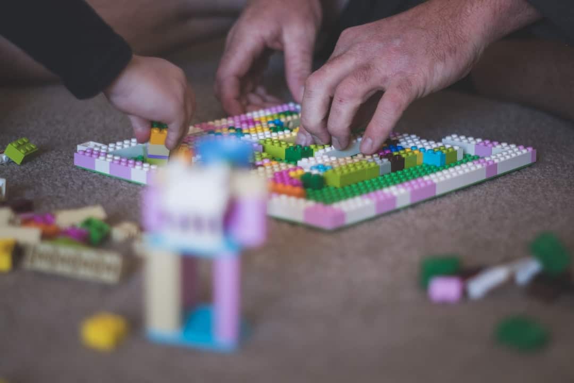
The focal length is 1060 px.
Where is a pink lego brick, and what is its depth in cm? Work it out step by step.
Pixel: (227, 298)
Endpoints: (227, 254), (227, 342)
Size in the image = 342 - 254 = 88 px
Real size ≈ 4.6 cm
Depth = focal length * real size / size in the image = 1060 * 4.6 / 88 = 55.4 cm
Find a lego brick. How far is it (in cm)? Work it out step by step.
Pixel: (75, 262)
Endpoints: (24, 255), (123, 268)
Size in the image = sqrt((123 - 24)^2 + (268 - 255)^2) = 100 px
Real size ≈ 5.9 cm
Depth = focal length * real size / size in the image = 1060 * 5.9 / 100 = 62.5 cm
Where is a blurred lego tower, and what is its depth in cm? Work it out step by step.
Pixel: (197, 232)
Endpoints: (184, 344), (218, 136)
Size in the image = sqrt((218 - 184)^2 + (344 - 136)^2) = 211 px
Real size ≈ 10.9 cm
Depth = focal length * real size / size in the image = 1060 * 10.9 / 211 = 54.8 cm
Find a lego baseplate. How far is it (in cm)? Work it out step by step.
Pixel: (329, 168)
Endpoints: (74, 155), (532, 161)
Size in the image = sqrt((532 - 74)^2 + (161 - 155)^2) = 458 px
Real size ≈ 35.6 cm
Depth = focal length * real size / size in the image = 1060 * 35.6 / 458 = 82.4 cm
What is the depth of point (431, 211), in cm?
75.4
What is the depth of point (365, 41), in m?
0.843
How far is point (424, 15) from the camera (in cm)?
86.8
